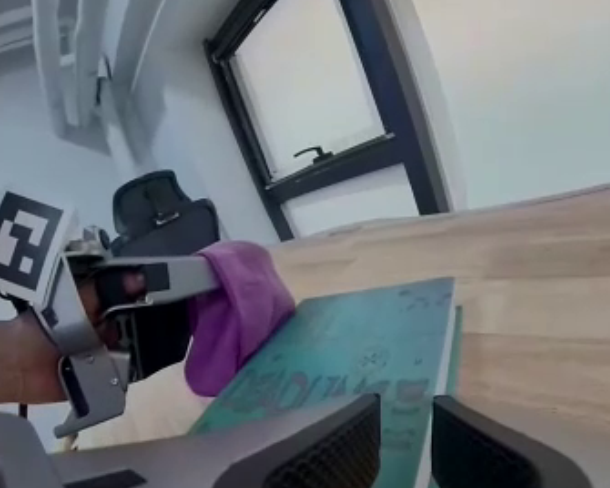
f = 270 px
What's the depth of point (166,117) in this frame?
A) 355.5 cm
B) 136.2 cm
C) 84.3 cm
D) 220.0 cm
B)
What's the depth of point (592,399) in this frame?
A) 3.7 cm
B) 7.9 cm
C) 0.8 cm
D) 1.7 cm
B)
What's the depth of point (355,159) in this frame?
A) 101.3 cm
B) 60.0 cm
A)
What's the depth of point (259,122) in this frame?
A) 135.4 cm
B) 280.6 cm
A)
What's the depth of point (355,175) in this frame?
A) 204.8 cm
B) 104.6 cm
B)
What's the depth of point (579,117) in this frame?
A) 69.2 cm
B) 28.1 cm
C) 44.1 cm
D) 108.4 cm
C)
